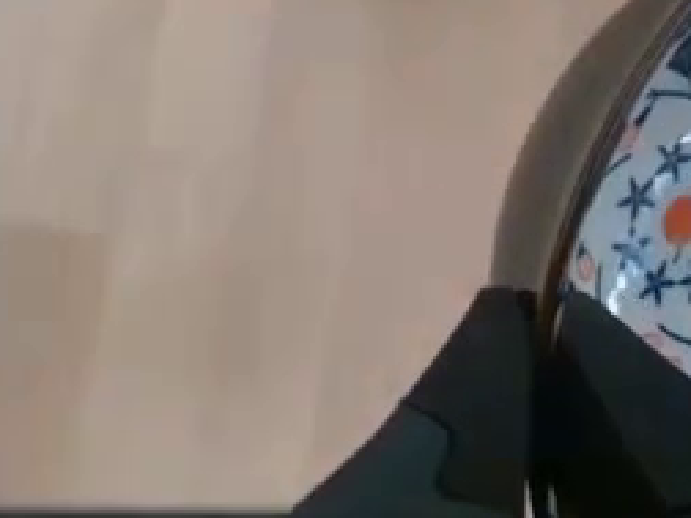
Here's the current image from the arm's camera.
more remote of the point at (x=146, y=417) and the point at (x=511, y=508): the point at (x=146, y=417)
the point at (x=404, y=420) camera range: 0.073 metres
more remote of the point at (x=536, y=302) and the point at (x=157, y=105): the point at (x=157, y=105)
distance from the point at (x=146, y=417) to the point at (x=511, y=508): 0.338 metres
distance from the point at (x=160, y=390) to the point at (x=157, y=105): 0.126 metres
